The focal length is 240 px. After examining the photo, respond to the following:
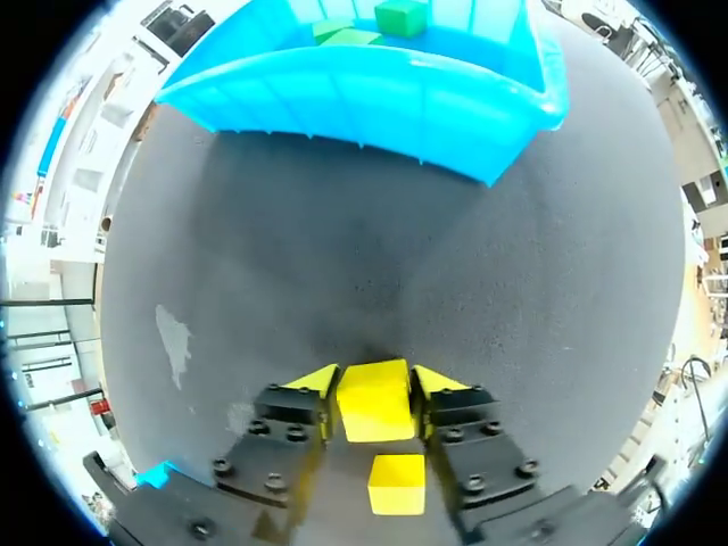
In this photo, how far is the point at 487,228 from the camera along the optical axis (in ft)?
0.372

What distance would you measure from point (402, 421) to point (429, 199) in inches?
4.16

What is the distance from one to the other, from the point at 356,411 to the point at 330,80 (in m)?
0.129

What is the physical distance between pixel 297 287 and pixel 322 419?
2.94 inches

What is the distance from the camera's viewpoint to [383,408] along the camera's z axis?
0.274 ft

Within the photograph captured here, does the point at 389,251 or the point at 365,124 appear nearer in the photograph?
the point at 365,124

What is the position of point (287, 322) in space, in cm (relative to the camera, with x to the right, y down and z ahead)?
(-5.0, 2.5, 12.8)

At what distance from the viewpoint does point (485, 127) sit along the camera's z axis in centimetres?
6.6

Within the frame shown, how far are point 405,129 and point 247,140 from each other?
0.402 ft

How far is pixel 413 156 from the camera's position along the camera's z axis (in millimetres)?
114

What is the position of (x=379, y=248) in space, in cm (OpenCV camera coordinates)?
(0.2, -1.5, 12.1)

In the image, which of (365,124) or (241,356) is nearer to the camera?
(365,124)

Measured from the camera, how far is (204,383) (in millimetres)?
138

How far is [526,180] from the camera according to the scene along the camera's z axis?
11.0cm

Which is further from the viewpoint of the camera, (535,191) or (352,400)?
(535,191)

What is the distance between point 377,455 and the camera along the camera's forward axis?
0.118 meters

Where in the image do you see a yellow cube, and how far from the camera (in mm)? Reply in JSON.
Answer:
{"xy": [374, 400], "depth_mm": 84}

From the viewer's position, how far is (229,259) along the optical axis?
0.442ft
